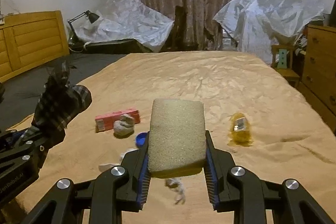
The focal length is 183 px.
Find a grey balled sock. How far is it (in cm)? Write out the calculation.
Pixel: (125, 125)
Edges: (113, 126), (135, 126)
Size in pixels = 135 - 113 = 22 px
True size ≈ 5.6 cm
Depth = focal length · true size / size in pixels = 183 · 5.6 / 22 = 46.6 cm
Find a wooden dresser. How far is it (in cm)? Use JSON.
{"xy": [334, 67], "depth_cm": 97.4}
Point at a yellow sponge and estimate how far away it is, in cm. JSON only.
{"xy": [177, 134], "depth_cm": 10.3}
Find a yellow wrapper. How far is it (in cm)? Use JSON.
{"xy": [240, 128], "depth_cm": 40.9}
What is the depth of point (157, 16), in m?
2.38
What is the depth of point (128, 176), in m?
0.07
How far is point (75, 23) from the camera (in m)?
1.73
